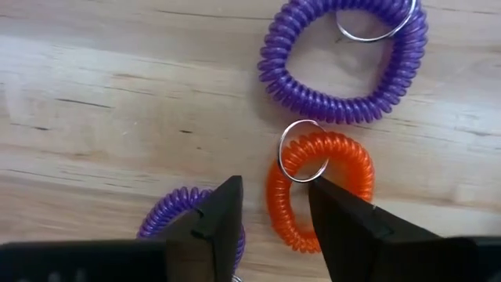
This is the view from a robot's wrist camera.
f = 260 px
Dragging the mouse pointer from the orange-red spring keychain located at <324, 145> to the purple spring keychain located at <401, 12> in this image, which way would it move, left or right?
Right.
Shove the orange-red spring keychain located at <324, 145> away from the purple spring keychain located at <401, 12>: does it go left or right in this picture?
Left.
